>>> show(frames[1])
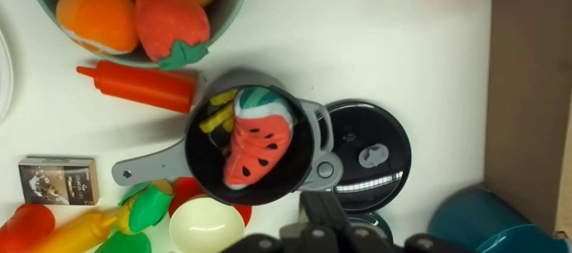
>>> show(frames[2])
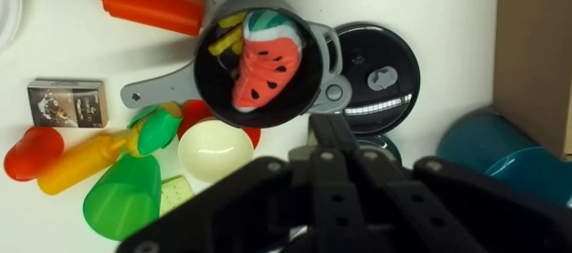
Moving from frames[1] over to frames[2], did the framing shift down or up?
down

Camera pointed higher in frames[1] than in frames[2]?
yes

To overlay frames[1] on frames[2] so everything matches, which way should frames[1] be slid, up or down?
up

